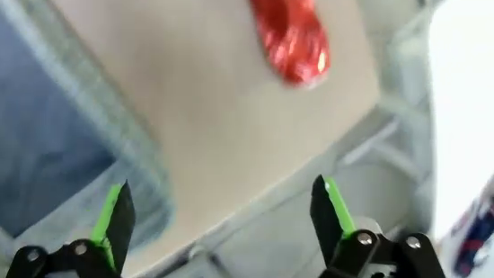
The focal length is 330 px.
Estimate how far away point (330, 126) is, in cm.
38.4
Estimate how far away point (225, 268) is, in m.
1.63
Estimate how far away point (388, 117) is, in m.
1.69
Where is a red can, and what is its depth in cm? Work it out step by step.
Location: (286, 15)
Edges: (256, 24), (315, 6)
Size in the image = sqrt((315 - 256)**2 + (24 - 6)**2) = 62 px
Real size ~ 5.7 cm
Depth = focal length * real size / size in the image = 330 * 5.7 / 62 = 30.3 cm
